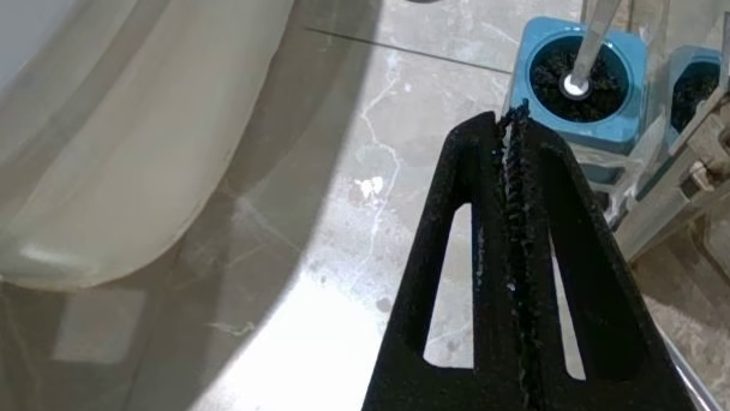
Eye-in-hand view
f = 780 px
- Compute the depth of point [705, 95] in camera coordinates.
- 462 mm
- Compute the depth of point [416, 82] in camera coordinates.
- 750 mm
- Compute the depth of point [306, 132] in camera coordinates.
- 733 mm
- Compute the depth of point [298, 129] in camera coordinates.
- 734 mm
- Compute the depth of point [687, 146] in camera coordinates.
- 448 mm
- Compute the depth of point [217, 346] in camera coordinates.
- 667 mm
